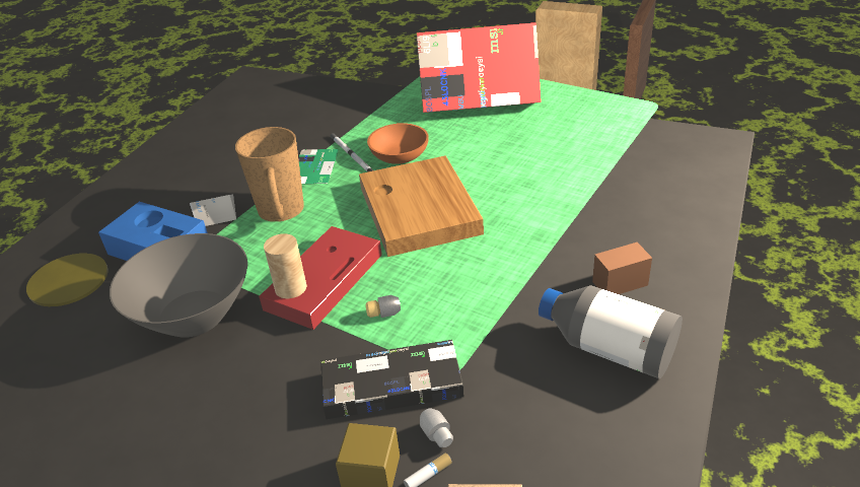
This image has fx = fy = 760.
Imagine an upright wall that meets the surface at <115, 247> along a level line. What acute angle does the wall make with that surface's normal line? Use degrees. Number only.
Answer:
90
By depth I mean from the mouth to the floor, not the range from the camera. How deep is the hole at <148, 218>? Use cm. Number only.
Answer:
0.9
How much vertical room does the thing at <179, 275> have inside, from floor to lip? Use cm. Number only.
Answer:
5.4
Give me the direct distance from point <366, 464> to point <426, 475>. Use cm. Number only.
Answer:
5.8
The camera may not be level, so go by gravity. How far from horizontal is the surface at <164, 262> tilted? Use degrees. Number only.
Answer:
58
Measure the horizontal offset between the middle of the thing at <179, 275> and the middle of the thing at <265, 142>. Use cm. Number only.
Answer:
20.4
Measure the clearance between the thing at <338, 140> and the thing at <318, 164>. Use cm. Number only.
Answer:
0.5
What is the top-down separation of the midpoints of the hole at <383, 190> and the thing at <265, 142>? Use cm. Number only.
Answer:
13.5
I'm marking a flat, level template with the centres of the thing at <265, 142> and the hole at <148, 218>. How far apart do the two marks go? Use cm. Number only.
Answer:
15.7
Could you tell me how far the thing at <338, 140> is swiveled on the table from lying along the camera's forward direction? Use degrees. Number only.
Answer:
28
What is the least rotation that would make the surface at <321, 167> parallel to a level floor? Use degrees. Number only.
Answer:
0
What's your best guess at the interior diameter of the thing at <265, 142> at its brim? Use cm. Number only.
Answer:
6.9
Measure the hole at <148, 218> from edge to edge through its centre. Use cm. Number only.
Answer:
3.4
